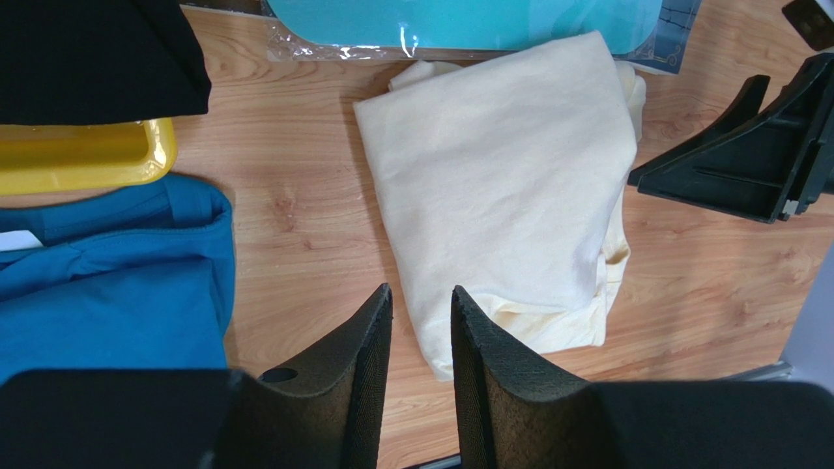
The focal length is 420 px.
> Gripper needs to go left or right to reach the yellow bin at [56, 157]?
Left
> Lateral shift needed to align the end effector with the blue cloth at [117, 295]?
Left 0.186m
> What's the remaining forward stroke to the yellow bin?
0.075m
